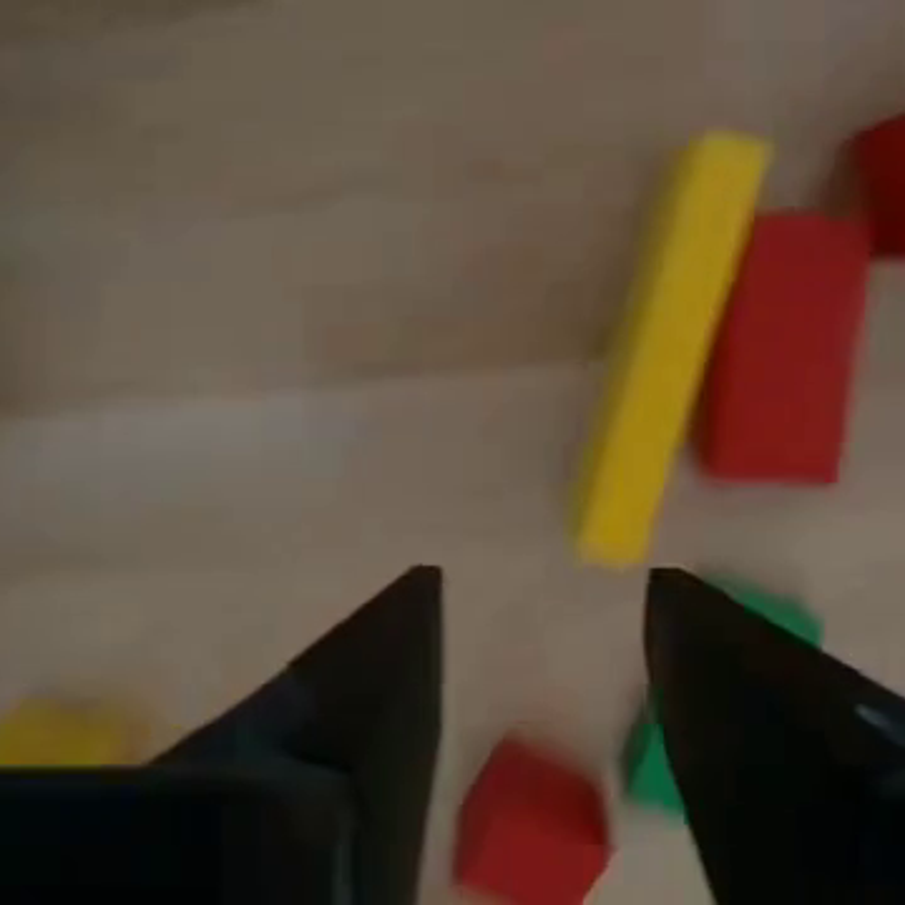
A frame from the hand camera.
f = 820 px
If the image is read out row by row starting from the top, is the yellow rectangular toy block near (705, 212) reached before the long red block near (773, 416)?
yes
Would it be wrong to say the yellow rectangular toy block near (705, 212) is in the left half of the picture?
yes
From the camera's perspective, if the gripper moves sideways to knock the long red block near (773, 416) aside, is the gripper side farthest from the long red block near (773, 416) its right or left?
left
